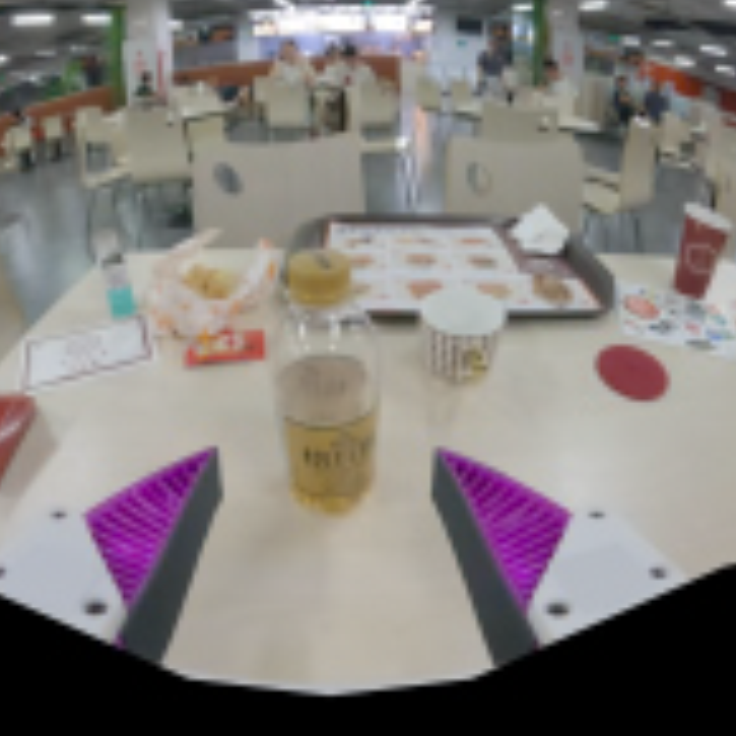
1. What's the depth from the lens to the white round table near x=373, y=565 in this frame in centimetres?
26.6
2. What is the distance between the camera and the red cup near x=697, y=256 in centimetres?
49.0
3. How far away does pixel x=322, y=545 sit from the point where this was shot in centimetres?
27.8
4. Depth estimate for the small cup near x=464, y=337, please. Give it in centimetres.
36.9
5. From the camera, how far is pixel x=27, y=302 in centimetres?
195.4
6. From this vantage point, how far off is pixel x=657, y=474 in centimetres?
30.6
